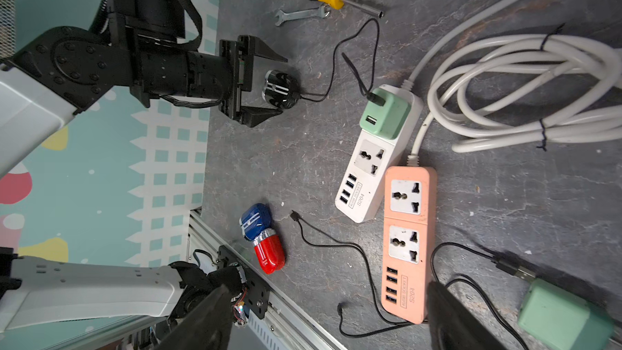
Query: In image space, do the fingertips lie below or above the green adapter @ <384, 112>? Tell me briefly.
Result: In the image, the fingertips are below the green adapter @ <384, 112>.
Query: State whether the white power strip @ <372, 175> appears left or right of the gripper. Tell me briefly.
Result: Right, no doubt.
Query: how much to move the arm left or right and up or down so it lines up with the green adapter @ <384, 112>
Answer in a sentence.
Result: Move 5.5 cm to the right and 3.9 cm up.
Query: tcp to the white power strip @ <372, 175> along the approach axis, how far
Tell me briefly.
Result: The white power strip @ <372, 175>: 18.9 cm.
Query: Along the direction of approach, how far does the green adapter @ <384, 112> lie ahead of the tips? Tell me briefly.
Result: Around 16.0 cm forward.
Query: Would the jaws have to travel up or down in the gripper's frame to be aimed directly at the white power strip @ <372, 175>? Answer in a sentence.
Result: To aim directly at the white power strip @ <372, 175>, the end effector must shift, in its own frame, down.
